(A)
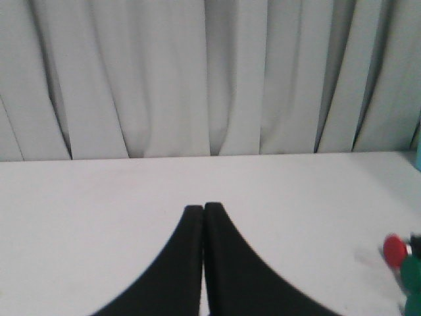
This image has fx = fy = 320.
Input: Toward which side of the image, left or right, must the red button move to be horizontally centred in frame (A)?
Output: left
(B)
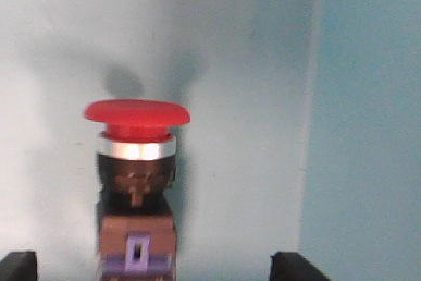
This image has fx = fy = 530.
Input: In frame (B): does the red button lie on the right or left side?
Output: left
